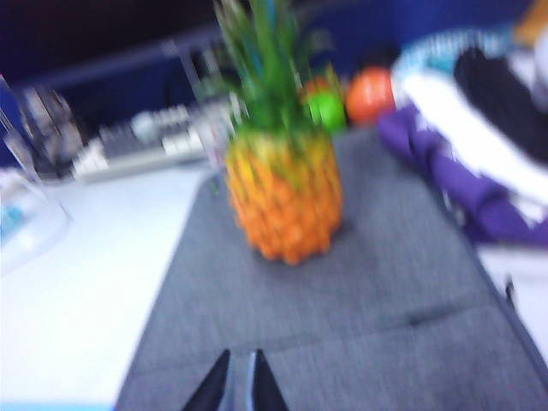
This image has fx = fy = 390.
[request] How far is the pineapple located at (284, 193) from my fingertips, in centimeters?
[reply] About 22 cm
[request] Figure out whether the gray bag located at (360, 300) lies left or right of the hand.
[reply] Right
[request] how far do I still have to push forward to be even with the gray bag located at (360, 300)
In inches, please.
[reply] About 6 in
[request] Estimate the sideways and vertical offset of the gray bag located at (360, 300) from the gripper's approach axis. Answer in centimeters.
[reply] 7 cm right, 14 cm down
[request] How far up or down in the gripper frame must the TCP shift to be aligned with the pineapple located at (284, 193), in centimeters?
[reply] 7 cm down
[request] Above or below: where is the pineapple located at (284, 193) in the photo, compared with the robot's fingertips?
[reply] Above
